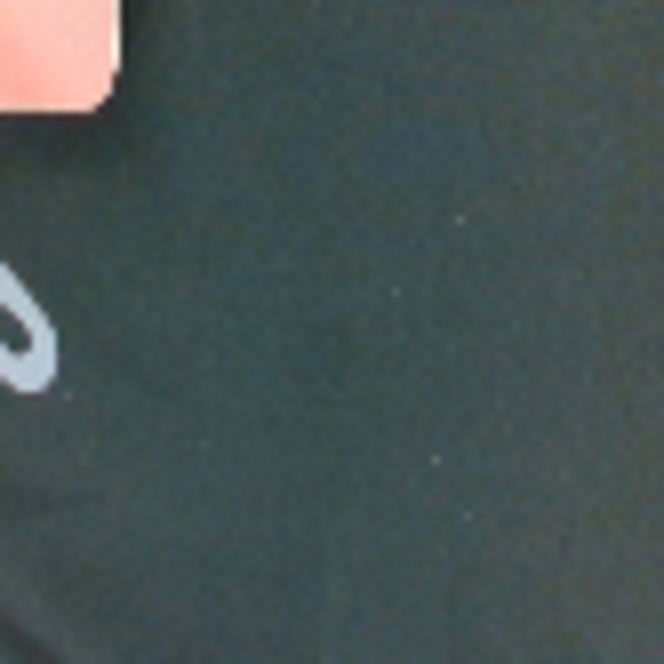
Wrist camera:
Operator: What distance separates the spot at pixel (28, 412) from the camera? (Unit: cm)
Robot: 32.1 centimeters
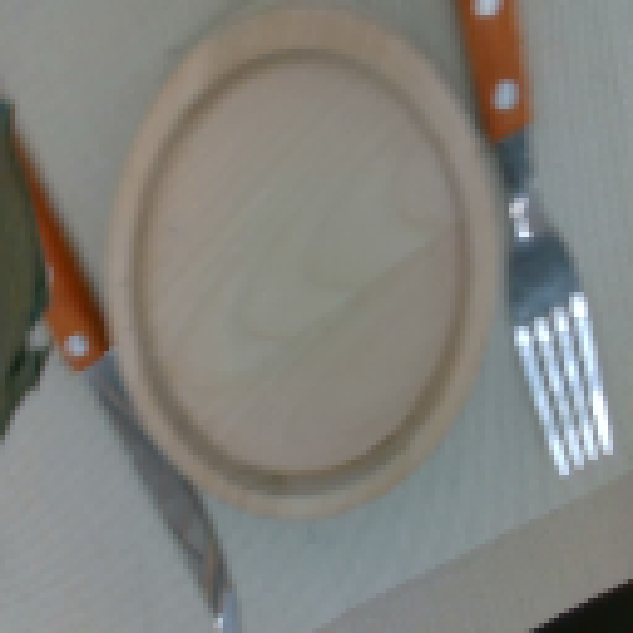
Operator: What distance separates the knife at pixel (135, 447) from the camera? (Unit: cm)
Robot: 23.6 centimeters
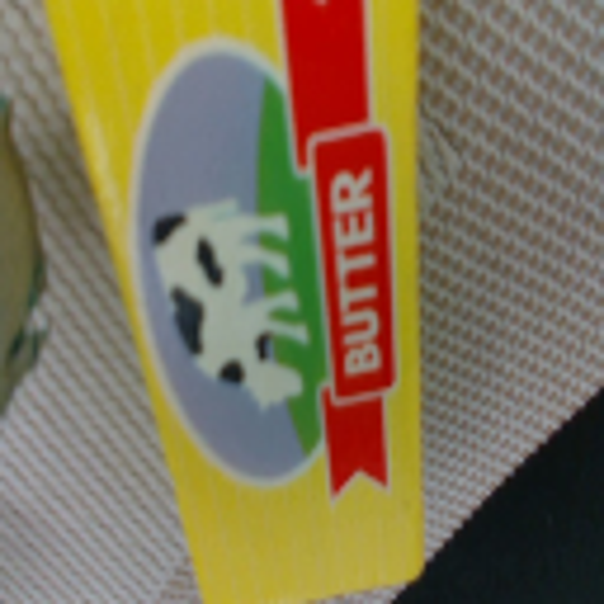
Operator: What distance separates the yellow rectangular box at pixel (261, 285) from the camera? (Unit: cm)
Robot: 6.9 centimeters
